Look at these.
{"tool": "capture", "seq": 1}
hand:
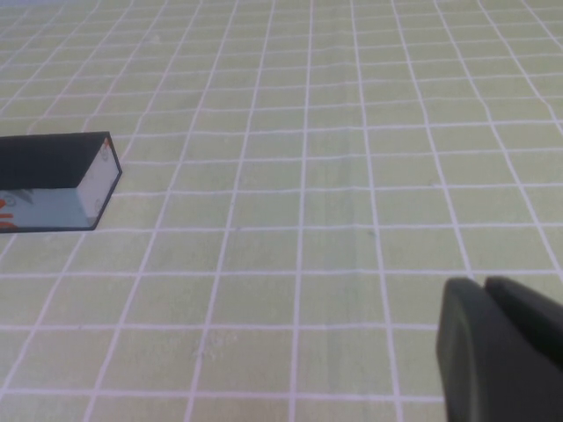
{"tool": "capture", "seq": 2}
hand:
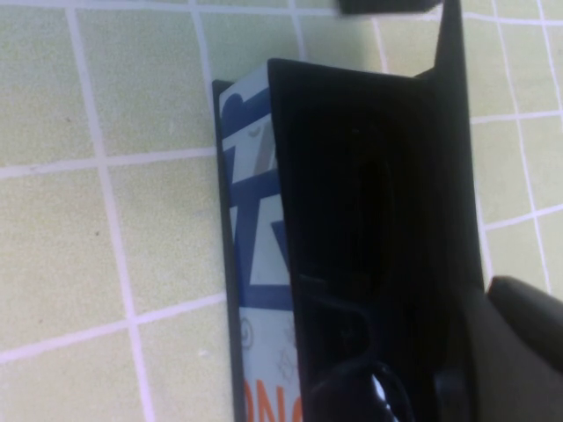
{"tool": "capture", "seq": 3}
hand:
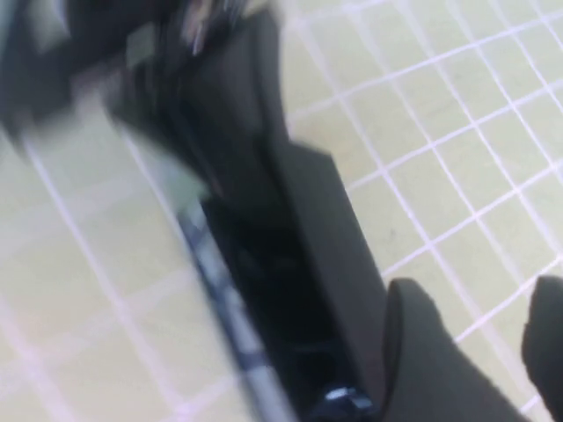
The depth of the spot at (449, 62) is 365 mm.
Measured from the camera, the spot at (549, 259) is 336 mm away.
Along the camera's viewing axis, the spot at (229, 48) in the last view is 186 mm out.
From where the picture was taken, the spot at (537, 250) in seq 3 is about 336 mm away.
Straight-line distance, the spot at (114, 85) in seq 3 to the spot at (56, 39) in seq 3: 23 mm.
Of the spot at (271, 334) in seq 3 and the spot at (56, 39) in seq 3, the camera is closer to the spot at (56, 39) in seq 3.
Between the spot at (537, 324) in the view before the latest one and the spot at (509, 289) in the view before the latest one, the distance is 13 mm.
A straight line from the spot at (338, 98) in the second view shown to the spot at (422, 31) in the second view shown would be 122 mm long.
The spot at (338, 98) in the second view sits 146 mm from the camera.
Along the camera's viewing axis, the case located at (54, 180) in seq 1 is 351 mm out.
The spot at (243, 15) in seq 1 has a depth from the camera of 659 mm.
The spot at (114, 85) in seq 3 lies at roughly 184 mm from the camera.
